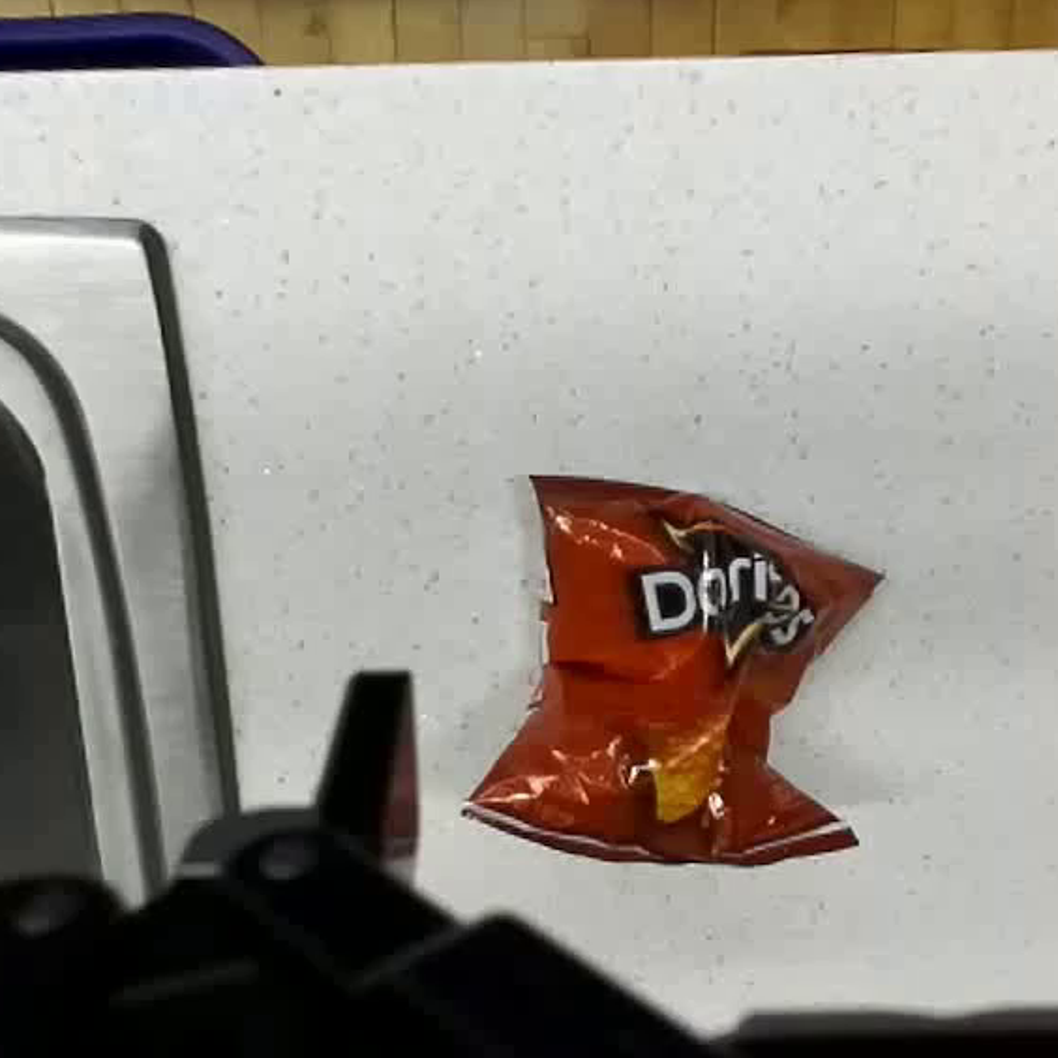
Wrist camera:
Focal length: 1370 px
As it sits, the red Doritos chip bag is 8 centimetres tall.
